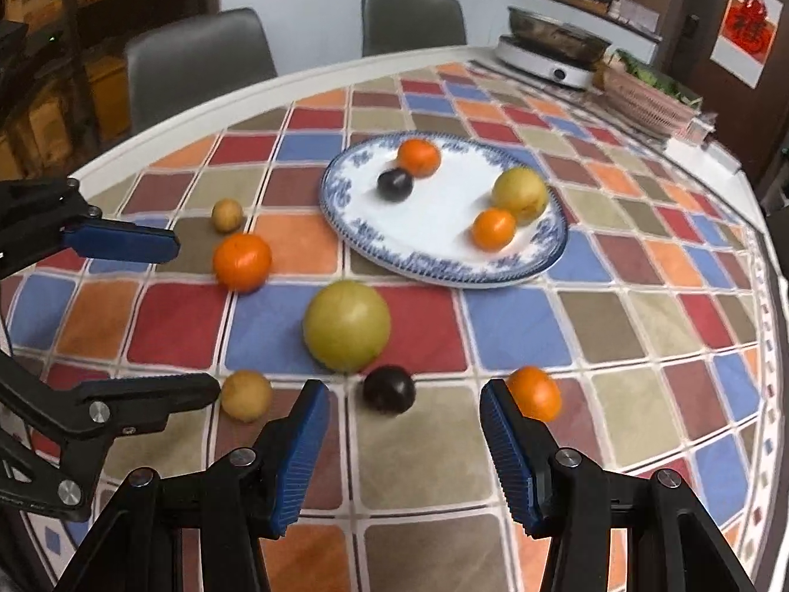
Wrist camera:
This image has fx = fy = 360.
The small yellow fruit at pixel [247, 390] has a depth from the camera of 161 mm.
Measured across, the yellow-green fruit at pixel [345, 327] comes to 47 mm.
Depth comparison of the small orange at pixel [244, 255] and the yellow-green fruit at pixel [345, 327]: the farther is the small orange.
By my estimate, the large orange at pixel [417, 154] is 310 mm from the camera.
